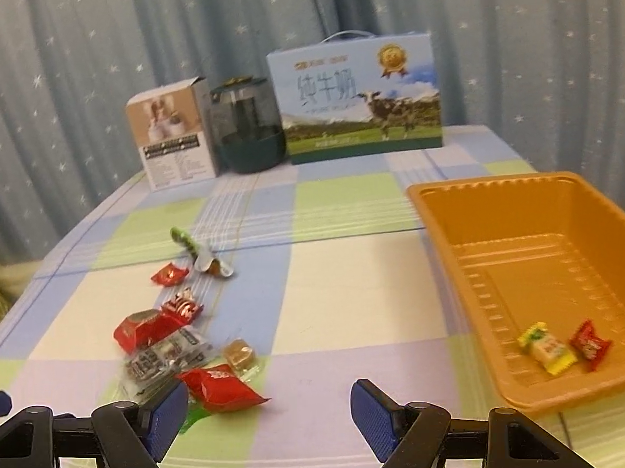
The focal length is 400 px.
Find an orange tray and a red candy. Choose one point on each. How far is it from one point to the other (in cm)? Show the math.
Orange tray: at (470, 212), depth ≈ 36.7 cm
Red candy: at (225, 386), depth ≈ 27.7 cm
Offset in the image plane ≈ 28.4 cm
Depth offset = 36.7 - 27.7 = 9.0 cm
Straight-line distance = sqrt(offset in the image plane^2 + depth offset^2) = sqrt(28.4^2 + 9.0^2) = 29.8 cm
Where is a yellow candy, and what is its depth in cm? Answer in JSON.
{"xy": [545, 347], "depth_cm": 24.0}
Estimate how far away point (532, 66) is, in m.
0.62
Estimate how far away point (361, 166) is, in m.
0.60
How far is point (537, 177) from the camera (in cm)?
34.2
